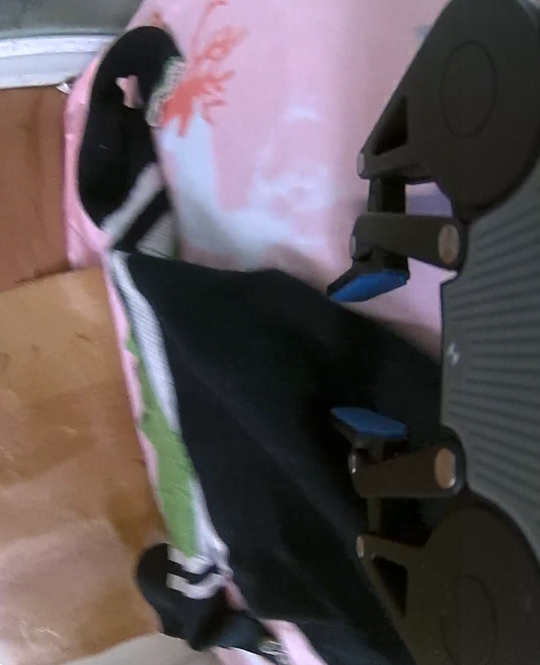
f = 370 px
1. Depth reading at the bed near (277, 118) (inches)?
about 7.6 inches
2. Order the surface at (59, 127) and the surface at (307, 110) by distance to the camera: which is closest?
the surface at (307, 110)
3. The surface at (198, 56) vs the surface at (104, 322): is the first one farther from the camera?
no
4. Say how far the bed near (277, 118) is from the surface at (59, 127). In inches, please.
about 19.0 inches
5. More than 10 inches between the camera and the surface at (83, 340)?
yes
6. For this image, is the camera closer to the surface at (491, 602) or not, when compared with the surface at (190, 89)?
yes
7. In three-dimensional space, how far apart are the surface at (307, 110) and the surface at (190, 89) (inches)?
about 5.3 inches
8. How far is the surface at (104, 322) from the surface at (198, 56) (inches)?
about 16.9 inches
